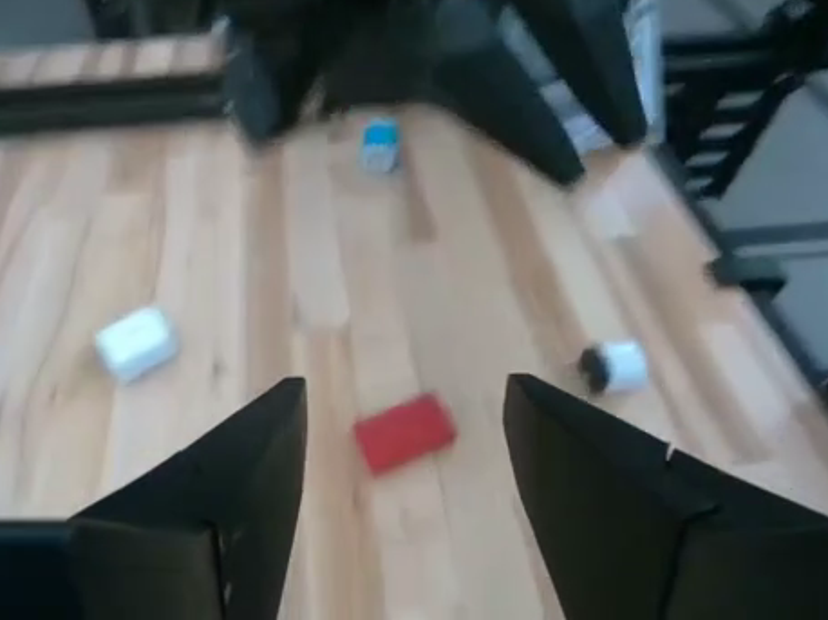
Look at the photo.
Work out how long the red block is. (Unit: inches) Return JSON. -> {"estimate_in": 2.4}
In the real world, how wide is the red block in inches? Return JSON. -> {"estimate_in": 1.4}
